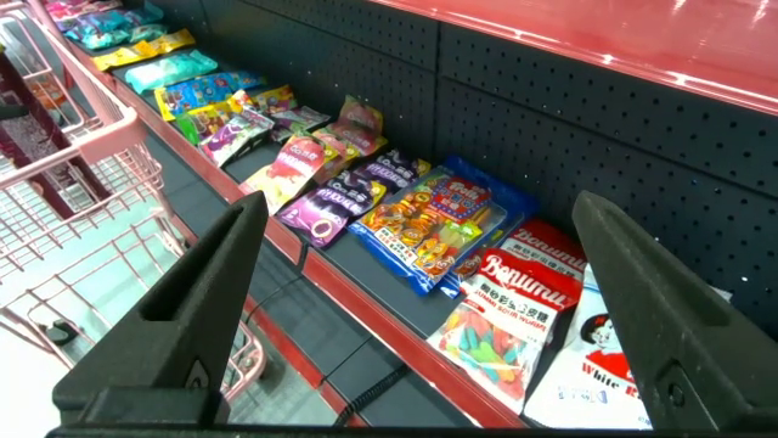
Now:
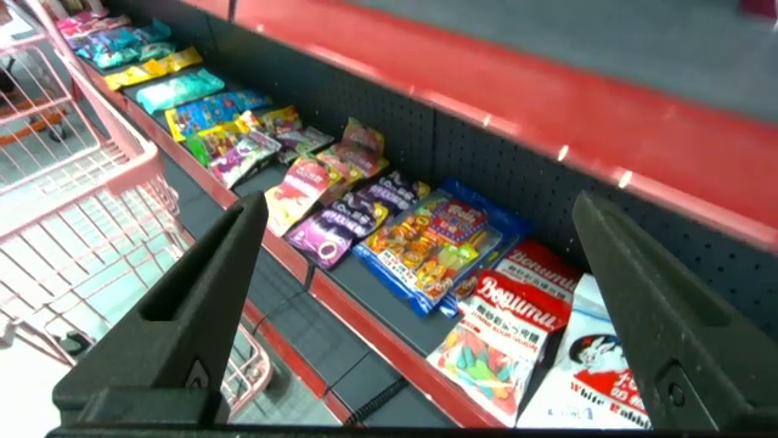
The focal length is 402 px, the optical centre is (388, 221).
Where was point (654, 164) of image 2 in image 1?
[715, 61]
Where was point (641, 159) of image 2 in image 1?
[697, 57]
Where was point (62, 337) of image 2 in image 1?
[48, 326]
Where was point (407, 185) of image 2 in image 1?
[407, 163]
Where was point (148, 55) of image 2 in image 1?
[139, 36]
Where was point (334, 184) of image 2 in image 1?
[330, 161]
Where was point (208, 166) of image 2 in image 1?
[198, 145]
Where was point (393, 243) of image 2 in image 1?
[391, 221]
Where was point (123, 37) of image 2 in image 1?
[113, 19]
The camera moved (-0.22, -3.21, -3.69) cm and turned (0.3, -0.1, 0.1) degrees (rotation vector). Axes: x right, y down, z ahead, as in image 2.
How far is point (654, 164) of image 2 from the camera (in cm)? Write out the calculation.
Match in image 1: (715, 61)
Lens distortion: small
With the camera's turn undone = (715, 61) rotated by (-0.3, 0.1, -0.1) degrees = (715, 63)
Shift in y = 63 − 164 = -101 px
Pixels from centre = 63 − 221 = -158 px
Depth = (focal length × move down − pixels from centre × move ahead) / shift = (402 × (-3.21) − (-158) × (-3.69)) / (-101) = (-1290.42 − 583.02) / (-101) = -1873.44 / (-101) = 18.5 cm
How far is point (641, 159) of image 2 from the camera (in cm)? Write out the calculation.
Match in image 1: (697, 57)
Lens distortion: small
With the camera's turn undone = (697, 57) rotated by (-0.3, 0.1, -0.1) degrees = (697, 59)
Shift in y = 59 − 159 = -100 px
Pixels from centre = 59 − 221 = -162 px
Depth = (focal length × move down − pixels from centre × move ahead) / shift = (402 × (-3.21) − (-162) × (-3.69)) / (-100) = (-1290.42 − 597.78) / (-100) = -1888.2 / (-100) = 18.9 cm
